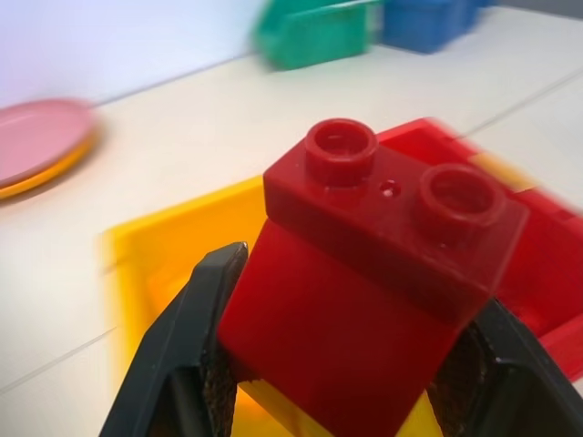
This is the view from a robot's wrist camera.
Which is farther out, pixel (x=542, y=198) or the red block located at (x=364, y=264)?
The farther one is pixel (x=542, y=198).

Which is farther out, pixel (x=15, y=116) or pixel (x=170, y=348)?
The farther one is pixel (x=15, y=116).

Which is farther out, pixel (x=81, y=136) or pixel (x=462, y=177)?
The farther one is pixel (x=81, y=136).

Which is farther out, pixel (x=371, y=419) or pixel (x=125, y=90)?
The farther one is pixel (x=125, y=90).

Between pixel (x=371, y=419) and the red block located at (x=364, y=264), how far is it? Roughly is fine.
roughly 3 cm

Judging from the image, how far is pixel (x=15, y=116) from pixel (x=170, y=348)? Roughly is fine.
Approximately 58 cm.

